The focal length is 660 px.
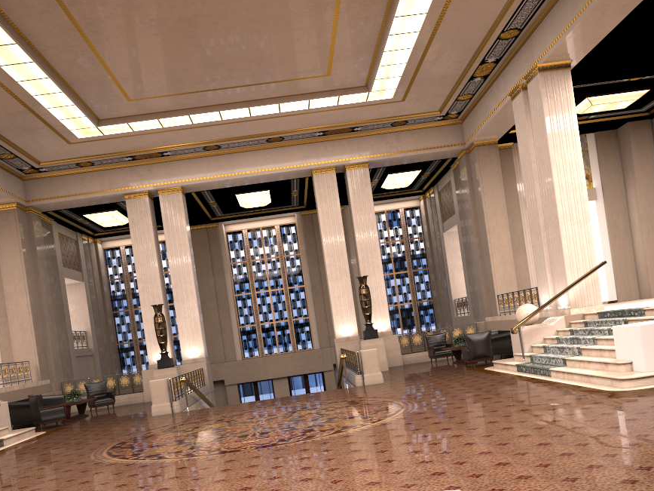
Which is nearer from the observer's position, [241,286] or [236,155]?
[236,155]

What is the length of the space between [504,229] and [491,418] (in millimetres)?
13012

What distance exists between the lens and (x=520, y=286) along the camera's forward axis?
20794 mm

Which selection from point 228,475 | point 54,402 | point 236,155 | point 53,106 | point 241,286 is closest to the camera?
point 228,475

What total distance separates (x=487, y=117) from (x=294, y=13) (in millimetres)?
7378

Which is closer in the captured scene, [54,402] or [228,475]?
[228,475]

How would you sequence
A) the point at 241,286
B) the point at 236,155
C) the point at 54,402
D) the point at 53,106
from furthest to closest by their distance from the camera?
1. the point at 241,286
2. the point at 236,155
3. the point at 54,402
4. the point at 53,106

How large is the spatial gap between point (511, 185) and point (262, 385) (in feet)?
41.1

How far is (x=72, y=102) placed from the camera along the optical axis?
15673 mm

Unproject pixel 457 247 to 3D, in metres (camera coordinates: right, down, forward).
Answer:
(5.01, 0.07, 25.72)

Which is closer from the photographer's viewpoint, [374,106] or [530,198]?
[530,198]

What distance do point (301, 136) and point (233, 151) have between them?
2131 millimetres

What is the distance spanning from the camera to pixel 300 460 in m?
6.95

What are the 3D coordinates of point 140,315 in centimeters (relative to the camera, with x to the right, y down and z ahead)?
(-774, 289, 2734)

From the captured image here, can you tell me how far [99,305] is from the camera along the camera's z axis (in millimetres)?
26204

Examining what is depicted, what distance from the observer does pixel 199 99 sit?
16943 mm

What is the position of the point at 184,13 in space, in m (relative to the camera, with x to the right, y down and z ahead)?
(-2.59, -4.17, 12.78)

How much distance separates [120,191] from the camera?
20.4 meters

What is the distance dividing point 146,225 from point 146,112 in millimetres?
4297

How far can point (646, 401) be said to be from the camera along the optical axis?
768 cm

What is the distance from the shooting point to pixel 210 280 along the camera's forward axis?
88.7 ft

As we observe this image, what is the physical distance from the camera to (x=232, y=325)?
2689 centimetres

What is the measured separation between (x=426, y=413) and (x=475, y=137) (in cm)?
1255
